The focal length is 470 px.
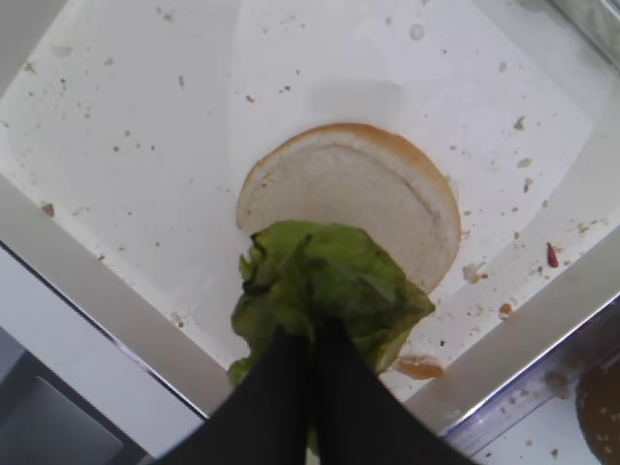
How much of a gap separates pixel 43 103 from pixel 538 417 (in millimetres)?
270

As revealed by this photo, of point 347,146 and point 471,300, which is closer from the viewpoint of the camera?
point 347,146

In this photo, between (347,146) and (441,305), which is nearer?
(347,146)

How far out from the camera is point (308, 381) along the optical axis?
0.103m

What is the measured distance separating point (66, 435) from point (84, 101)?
18.1cm

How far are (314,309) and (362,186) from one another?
0.305 feet

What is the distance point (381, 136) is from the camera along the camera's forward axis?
19.1 centimetres

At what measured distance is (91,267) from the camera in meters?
0.223

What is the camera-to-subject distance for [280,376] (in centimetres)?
8.6

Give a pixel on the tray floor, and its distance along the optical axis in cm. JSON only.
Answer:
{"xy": [146, 117], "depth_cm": 20.8}

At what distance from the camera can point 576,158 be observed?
19.5 centimetres

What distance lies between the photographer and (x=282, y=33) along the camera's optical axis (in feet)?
0.640

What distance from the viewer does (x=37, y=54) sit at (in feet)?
0.679

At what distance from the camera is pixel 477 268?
0.210 m

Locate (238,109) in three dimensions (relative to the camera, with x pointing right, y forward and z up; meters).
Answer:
(-0.032, 0.204, 0.046)

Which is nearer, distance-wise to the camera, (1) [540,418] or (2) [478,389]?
(2) [478,389]

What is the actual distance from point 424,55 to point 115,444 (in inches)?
9.79

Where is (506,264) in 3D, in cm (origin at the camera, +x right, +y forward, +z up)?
(8.5, 20.9, -2.1)
